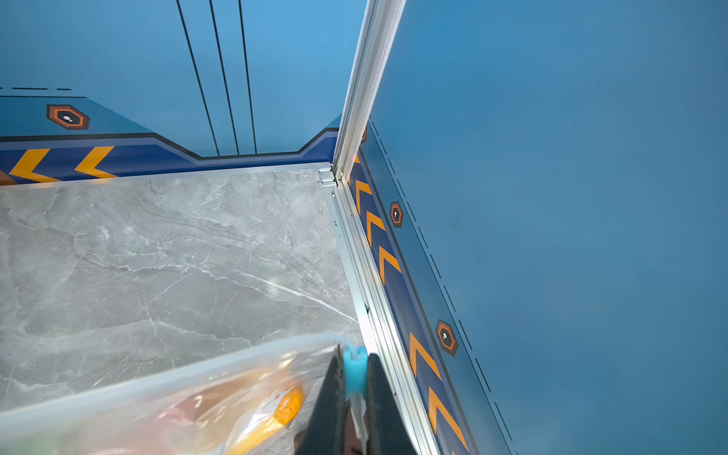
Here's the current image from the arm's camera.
As for the spot at pixel (405, 276) and the small blue plastic slider at (355, 368), the farther away is the spot at pixel (405, 276).
Comparing how far the spot at pixel (155, 303) and the spot at pixel (596, 201) are from the camera, the farther is the spot at pixel (155, 303).
Looking at the spot at pixel (422, 24) and the spot at pixel (377, 404), the one further back is the spot at pixel (422, 24).
The distance between the camera and the spot at pixel (150, 217) comes out to 45.0 cm.
